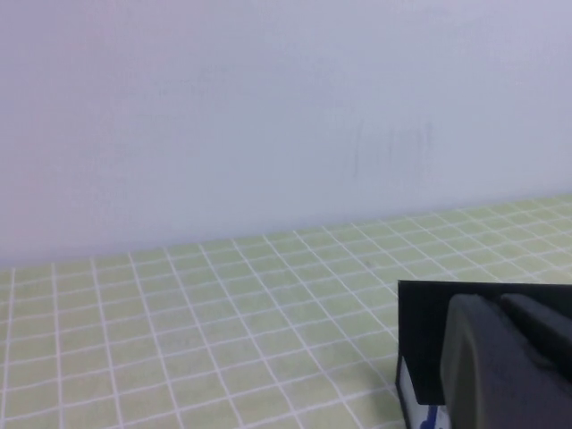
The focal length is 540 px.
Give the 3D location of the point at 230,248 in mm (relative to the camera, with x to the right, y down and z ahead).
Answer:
(-75, 38, 772)

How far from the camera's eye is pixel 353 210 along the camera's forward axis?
0.859 metres

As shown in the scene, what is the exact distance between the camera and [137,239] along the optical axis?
0.750 metres

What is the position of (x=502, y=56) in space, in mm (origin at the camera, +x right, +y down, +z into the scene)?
(330, -248, 816)

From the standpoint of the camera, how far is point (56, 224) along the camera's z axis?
0.700m

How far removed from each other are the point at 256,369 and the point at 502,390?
0.476m

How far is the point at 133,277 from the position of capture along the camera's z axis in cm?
68.7

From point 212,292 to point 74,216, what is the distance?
21.1 cm

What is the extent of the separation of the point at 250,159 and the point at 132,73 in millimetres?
193

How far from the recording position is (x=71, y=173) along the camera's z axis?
2.221ft

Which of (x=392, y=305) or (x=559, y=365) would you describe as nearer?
(x=559, y=365)

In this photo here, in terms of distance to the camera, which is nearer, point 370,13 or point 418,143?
point 370,13

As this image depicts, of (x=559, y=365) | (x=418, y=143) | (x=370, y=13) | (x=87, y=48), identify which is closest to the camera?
(x=559, y=365)

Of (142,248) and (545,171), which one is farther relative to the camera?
(545,171)

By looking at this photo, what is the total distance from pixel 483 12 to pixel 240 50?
1.182ft

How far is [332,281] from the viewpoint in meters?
0.694

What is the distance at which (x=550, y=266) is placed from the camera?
2.369 feet

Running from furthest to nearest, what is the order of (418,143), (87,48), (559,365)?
(418,143), (87,48), (559,365)

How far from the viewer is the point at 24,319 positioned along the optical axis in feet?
1.961

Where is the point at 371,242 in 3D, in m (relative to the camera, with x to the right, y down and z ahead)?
(0.132, 0.031, 0.801)

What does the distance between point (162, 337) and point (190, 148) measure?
26.1cm

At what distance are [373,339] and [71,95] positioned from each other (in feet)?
1.458

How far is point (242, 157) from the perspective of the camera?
749 millimetres
